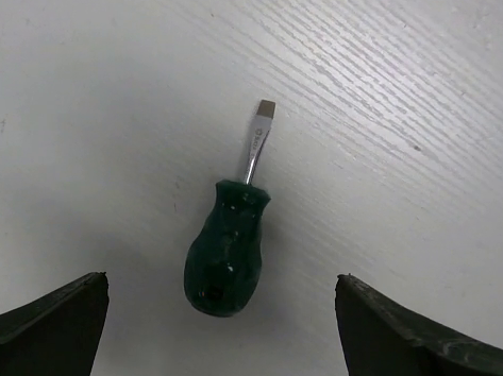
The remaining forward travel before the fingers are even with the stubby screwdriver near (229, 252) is 2.5 cm.
